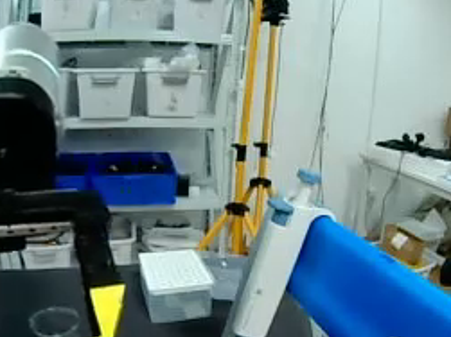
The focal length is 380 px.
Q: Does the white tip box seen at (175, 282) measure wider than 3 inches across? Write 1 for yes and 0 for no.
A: 1
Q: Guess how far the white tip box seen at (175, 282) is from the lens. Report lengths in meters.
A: Approximately 0.575 meters.
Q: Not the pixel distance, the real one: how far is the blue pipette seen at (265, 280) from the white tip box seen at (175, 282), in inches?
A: Approximately 12.5 inches.
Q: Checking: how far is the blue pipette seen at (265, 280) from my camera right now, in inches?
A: Approximately 11.4 inches.
